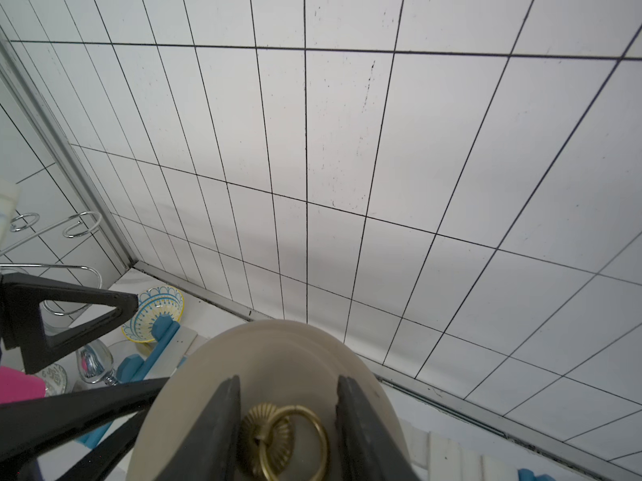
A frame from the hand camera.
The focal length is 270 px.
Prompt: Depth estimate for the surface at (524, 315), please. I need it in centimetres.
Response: Approx. 34.3cm.

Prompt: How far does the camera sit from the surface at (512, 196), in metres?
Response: Approx. 0.265m.

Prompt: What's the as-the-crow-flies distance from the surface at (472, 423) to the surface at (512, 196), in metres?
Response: Approx. 0.370m.

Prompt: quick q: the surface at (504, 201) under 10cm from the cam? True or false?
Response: False.

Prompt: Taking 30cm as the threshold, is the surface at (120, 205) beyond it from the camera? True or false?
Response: True.

